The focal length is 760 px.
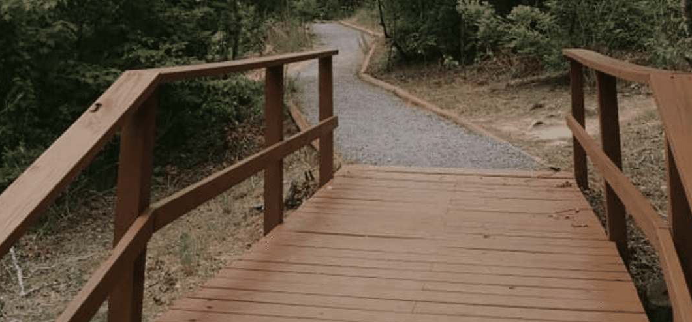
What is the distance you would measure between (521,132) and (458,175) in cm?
388

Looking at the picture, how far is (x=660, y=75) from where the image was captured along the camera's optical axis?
2.85m

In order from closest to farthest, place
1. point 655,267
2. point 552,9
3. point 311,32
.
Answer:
point 655,267, point 552,9, point 311,32

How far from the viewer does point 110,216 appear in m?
9.41

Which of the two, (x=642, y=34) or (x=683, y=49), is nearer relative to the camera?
(x=683, y=49)

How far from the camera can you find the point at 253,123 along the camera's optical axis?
39.0ft

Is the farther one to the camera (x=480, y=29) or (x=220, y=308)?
(x=480, y=29)

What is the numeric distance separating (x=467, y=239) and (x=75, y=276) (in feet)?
14.6

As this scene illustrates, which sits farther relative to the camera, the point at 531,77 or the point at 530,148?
the point at 531,77

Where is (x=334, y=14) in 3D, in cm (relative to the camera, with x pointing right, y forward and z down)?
(-54, 3594, -690)

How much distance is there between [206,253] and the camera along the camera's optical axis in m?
7.37

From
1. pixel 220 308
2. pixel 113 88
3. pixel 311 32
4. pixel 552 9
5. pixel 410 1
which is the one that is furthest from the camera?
pixel 311 32

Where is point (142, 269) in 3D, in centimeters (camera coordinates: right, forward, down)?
(-87, 327, 46)

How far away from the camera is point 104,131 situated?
8.95 feet

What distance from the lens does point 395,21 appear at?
17780mm

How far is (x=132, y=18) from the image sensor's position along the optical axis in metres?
10.2

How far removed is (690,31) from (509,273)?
3027mm

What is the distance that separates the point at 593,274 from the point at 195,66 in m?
2.35

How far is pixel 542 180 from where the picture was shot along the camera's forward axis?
656 cm

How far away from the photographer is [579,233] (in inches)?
195

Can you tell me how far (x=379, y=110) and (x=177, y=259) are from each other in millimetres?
5957

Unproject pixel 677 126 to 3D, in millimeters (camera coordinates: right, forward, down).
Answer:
(1085, 2493, -112)

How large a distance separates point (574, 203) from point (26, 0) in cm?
651
